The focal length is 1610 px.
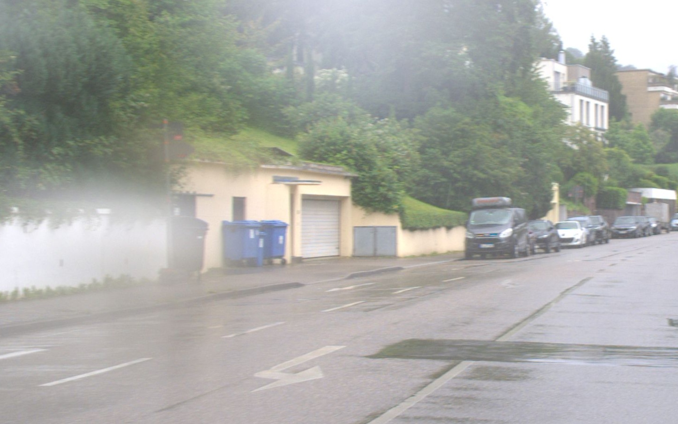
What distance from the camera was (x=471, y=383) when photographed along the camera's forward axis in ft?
46.9

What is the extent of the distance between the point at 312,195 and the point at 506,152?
22.6 meters

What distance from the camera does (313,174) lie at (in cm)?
5234

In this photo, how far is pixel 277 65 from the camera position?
75854 mm

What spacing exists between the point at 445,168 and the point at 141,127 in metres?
39.5

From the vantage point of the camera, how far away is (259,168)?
47.8 m

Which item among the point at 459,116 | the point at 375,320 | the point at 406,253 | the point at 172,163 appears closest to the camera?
the point at 375,320

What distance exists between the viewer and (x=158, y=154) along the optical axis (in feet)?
112

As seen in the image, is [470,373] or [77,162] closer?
[470,373]

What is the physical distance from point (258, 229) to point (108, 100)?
14713mm

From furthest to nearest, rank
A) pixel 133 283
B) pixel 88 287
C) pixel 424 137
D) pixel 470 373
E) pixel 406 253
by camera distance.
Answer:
pixel 424 137 > pixel 406 253 > pixel 133 283 > pixel 88 287 > pixel 470 373

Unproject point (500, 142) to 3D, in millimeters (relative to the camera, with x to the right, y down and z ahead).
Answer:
(7394, -3161, 73307)

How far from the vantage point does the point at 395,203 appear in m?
58.7

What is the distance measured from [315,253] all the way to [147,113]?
2083 cm

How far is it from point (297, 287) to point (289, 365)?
20577 millimetres

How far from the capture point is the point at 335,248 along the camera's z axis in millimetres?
56342

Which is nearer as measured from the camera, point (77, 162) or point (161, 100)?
point (77, 162)

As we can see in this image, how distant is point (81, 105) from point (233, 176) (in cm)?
1498

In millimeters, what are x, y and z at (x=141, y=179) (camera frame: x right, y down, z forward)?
(-4128, -680, 33671)

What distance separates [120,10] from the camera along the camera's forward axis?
36917 mm

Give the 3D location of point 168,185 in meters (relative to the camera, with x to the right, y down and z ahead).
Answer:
(-3.73, -0.57, 35.33)

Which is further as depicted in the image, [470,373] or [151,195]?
[151,195]

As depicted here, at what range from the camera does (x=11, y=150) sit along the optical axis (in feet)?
91.0
